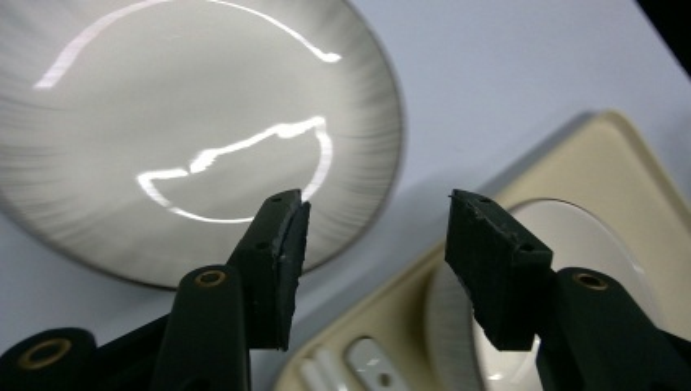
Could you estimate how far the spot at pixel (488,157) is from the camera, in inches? roughly 10.1 in
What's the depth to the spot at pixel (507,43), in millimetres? roughly 311 mm
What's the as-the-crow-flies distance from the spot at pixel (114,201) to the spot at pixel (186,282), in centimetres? roughly 10.4 cm
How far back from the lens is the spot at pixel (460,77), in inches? roughly 10.7 in
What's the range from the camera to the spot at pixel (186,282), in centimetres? roughly 6.6 cm
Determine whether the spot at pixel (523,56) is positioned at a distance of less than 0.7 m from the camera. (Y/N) Y
